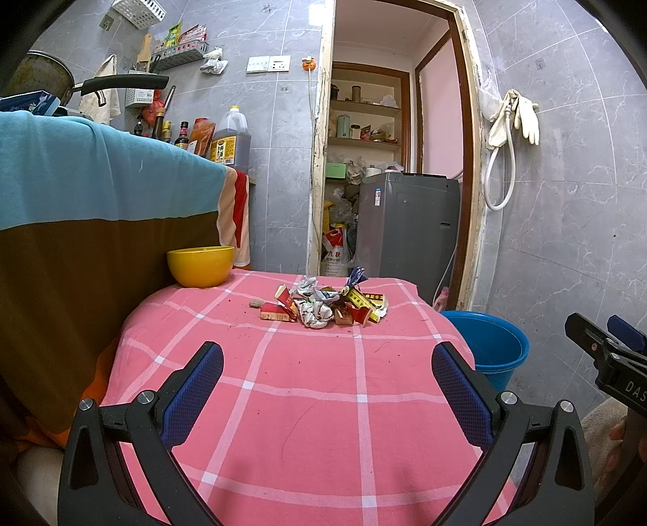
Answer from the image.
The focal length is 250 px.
Prompt: Measure the straight-line distance from the spot at (207, 106) to the spot at (302, 324).
A. 130.7 centimetres
B. 66.0 centimetres
C. 92.9 centimetres
Response: C. 92.9 centimetres

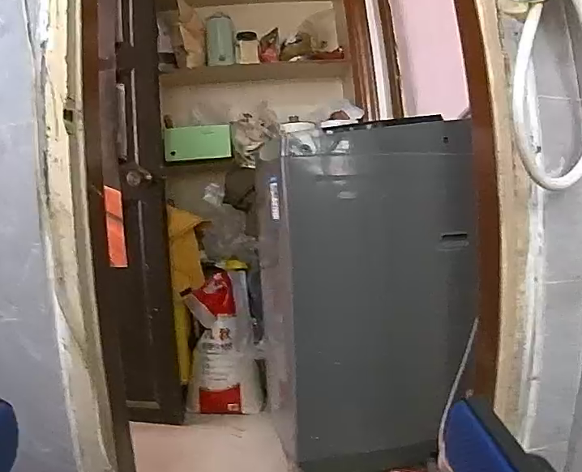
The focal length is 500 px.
Prompt: Measure the straight-line distance from the spot at (326, 138) to the spot at (218, 256).
A. 77.5 centimetres
B. 165.7 centimetres
Response: A. 77.5 centimetres

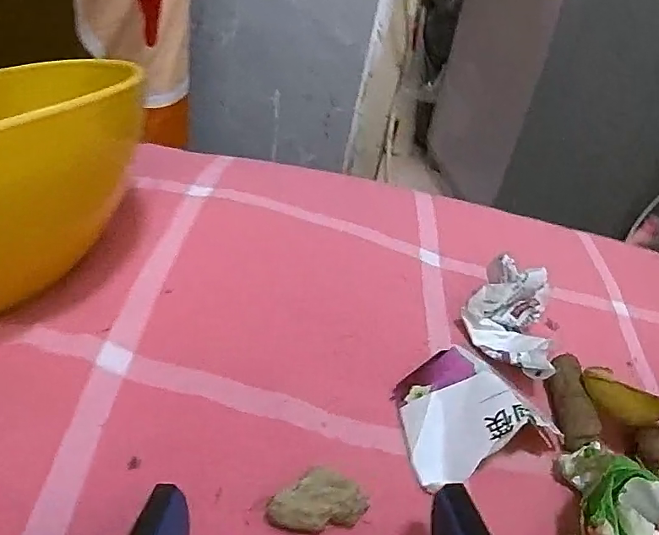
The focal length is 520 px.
Prompt: Measure the straight-line distance from the spot at (437, 416) to the spot at (405, 341).
A. 7.1 centimetres
B. 3.9 centimetres
Response: B. 3.9 centimetres

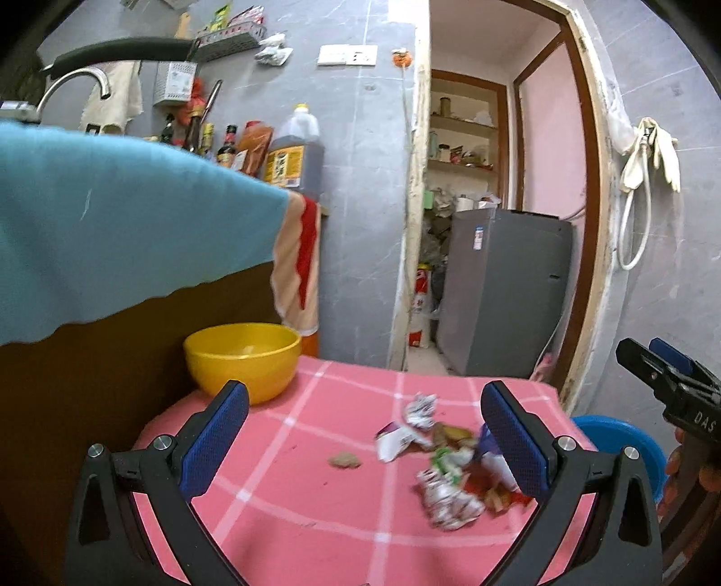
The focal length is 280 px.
Prompt: Measure the straight-line distance from the spot at (391, 461) to the spot at (554, 129).
A. 330.2 centimetres
B. 620.7 centimetres
C. 175.7 centimetres
Response: C. 175.7 centimetres

